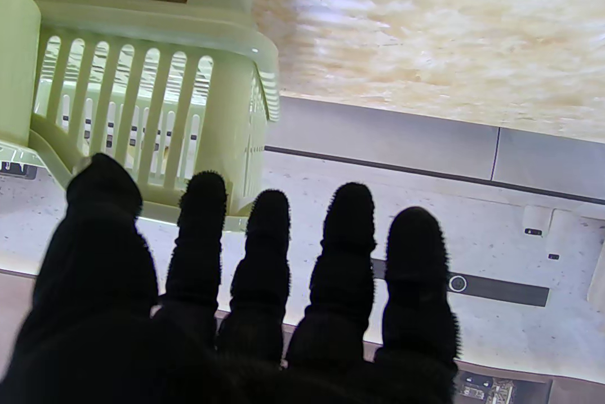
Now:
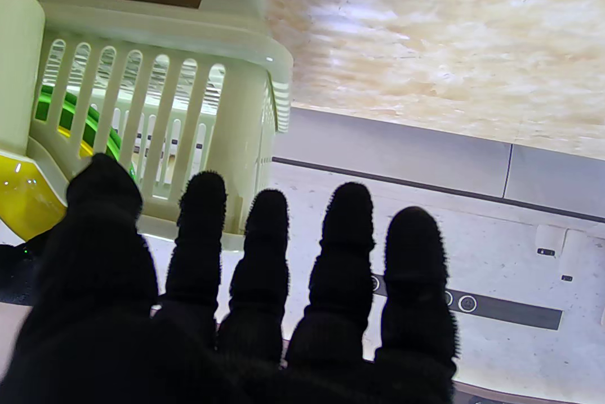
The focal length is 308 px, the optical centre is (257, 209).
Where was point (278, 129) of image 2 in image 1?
[270, 118]
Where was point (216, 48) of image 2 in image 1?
[204, 41]
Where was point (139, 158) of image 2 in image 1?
[136, 151]
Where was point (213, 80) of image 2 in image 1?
[203, 72]
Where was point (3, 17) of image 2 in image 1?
[2, 17]
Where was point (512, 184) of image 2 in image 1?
[500, 166]
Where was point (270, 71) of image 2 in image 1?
[256, 62]
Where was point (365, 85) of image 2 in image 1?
[353, 73]
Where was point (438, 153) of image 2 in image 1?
[428, 138]
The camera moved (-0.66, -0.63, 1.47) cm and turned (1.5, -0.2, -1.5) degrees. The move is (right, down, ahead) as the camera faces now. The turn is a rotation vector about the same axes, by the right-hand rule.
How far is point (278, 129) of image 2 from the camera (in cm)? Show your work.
Match in image 1: (270, 118)
Lens distortion: small
Without the rotation = (270, 118) rotated by (-1.5, 0.2, 1.5) degrees = (273, 127)
Parallax in x = 273 - 278 = -5 px, too small to triangulate
Estimated depth ≈ 41.2 cm
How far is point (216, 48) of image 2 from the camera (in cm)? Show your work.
Match in image 1: (204, 41)
Lens distortion: small
Without the rotation = (204, 41) rotated by (-1.5, 0.2, 1.5) degrees = (210, 50)
Parallax in x = 210 - 216 = -6 px, too small to triangulate
Estimated depth ≈ 20.7 cm
